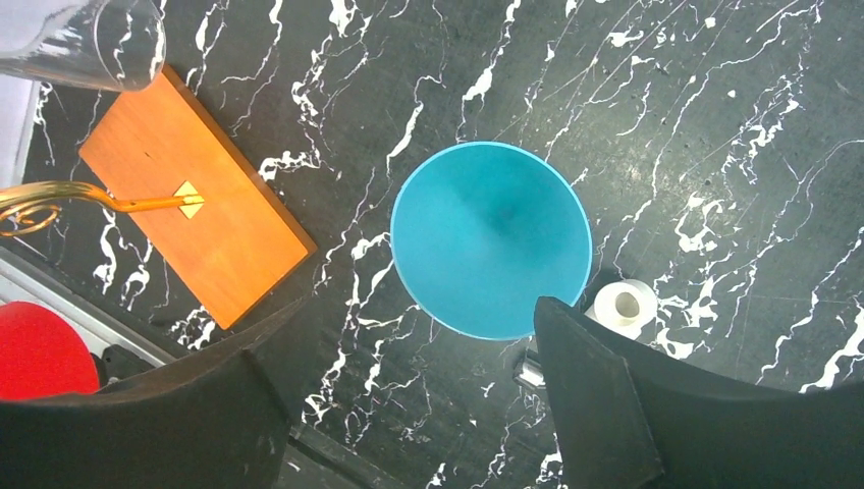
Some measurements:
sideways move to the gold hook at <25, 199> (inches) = 9 to the left
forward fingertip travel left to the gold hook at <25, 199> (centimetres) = 10
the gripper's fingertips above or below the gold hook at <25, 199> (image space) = below
